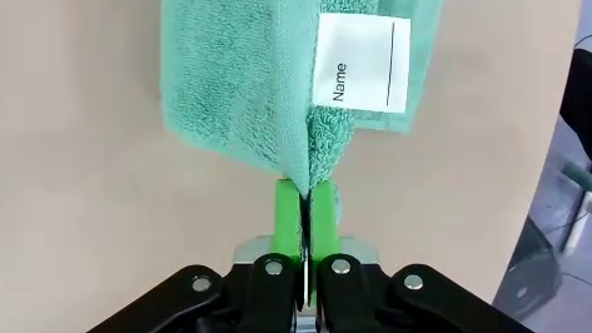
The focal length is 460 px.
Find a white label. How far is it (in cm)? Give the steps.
Position in the image: (363, 48)
Edges: (315, 57), (409, 66)
Span in the image = sqrt((409 - 315)^2 + (66 - 57)^2) = 94 px
Actual span: about 2.9 cm
Depth = focal length * actual span / span in the image = 460 * 2.9 / 94 = 14.2 cm
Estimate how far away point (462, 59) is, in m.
0.30
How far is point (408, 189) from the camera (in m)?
0.32
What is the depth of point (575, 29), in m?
0.31
